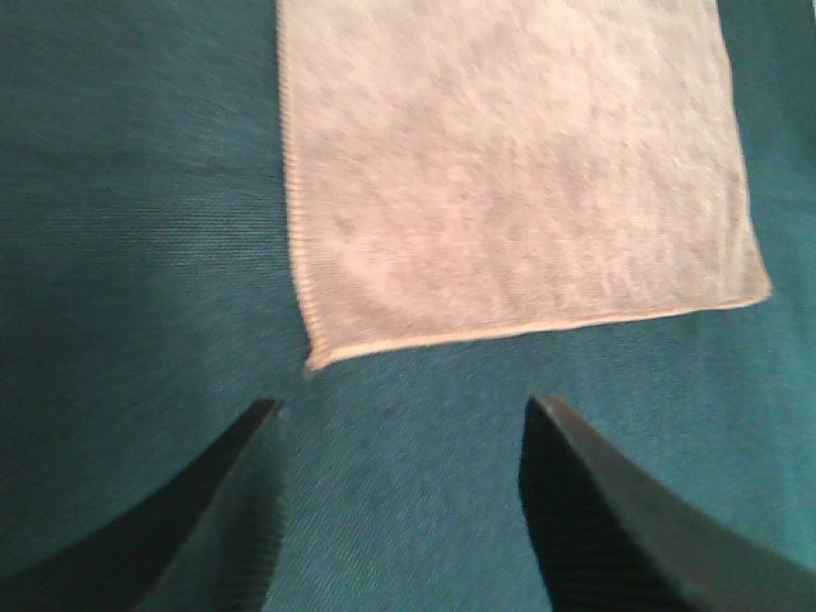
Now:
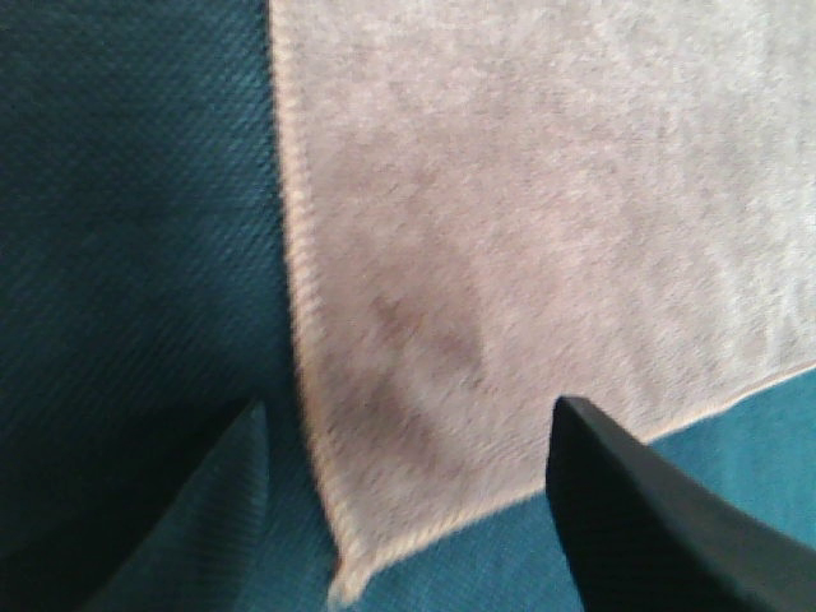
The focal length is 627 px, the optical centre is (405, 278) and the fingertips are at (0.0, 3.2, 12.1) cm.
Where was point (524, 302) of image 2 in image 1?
[422, 233]
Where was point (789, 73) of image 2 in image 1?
[610, 126]
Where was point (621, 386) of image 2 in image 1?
[490, 294]
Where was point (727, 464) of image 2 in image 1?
[579, 369]
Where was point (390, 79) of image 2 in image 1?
[341, 107]
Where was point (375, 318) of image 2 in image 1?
[333, 225]
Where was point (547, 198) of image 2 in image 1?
[435, 178]
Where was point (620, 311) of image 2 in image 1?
[487, 250]
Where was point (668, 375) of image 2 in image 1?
[525, 295]
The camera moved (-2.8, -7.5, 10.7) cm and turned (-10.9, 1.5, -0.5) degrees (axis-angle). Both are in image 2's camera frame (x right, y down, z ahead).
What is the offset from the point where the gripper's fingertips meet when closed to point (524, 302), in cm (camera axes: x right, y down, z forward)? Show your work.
Same point in image 1: (422, 233)
Lens distortion: small
Corrected for the turn = (422, 233) rotated by (10.9, -1.5, 0.5) degrees = (407, 110)
Disparity in y = 110 − 302 = -192 px
Pixels from centre = 110 − 278 = -168 px
Depth = (focal length × move down − pixels from centre × move ahead) / disparity = (627 × (-7.5) − (-168) × 10.7) / (-192) = (-4702.5 − (-1797.6)) / (-192) = -2904.9 / (-192) = 15.1 cm
Right of the camera = (x − centre x) × depth / focal length = (524 − 405) × 15.1 / 627 = 2.9 cm
Down from the camera = (y − centre y) × depth / focal length = (302 − 278) × 15.1 / 627 = 0.6 cm
From the fingertips = (right, down, depth) − fingertips = (2.9, 0.6, 15.1) − (0.0, 3.2, 12.1) = (2.9, -2.6, 3.0) cm
Between the fingers? no
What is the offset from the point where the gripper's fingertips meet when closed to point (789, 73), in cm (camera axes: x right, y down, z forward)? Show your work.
Same point in image 1: (610, 126)
Lens distortion: small
Corrected for the turn = (610, 126) rotated by (10.9, -1.5, 0.5) degrees = (607, -4)
Disparity in x = 607 − 789 = -182 px
Pixels from centre = 607 − 405 = 202 px
Depth = (focal length × move right − pixels from centre × move ahead) / disparity = (627 × (-2.8) − 202 × 10.7) / (-182) = (-1755.6 − 2161.4) / (-182) = -3917 / (-182) = 21.5 cm
Right of the camera ≈ 13.0 cm
Down from the camera ≈ -6.9 cm
From the fingertips = (right, down, depth) − fingertips = (13.0, -6.9, 21.5) − (0.0, 3.2, 12.1) = (13.0, -10.1, 9.4) cm
Between the fingers? no
